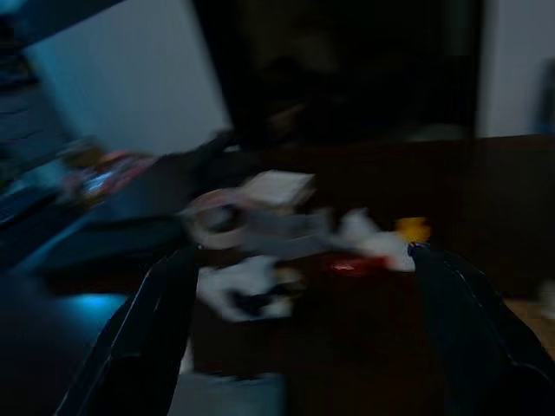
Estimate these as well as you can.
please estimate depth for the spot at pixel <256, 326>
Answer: Somewhere near 0.32 metres.
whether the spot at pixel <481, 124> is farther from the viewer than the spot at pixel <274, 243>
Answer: yes
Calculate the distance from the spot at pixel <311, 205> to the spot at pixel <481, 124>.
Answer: That's roughly 0.53 metres.
